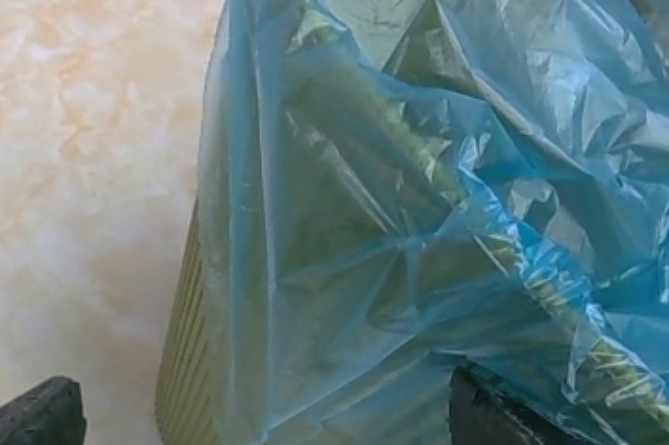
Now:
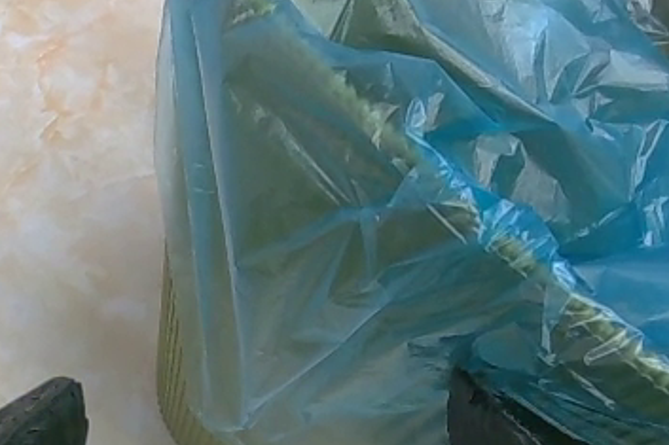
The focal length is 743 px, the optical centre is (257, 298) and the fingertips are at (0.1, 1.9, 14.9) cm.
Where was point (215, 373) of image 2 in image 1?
[241, 389]
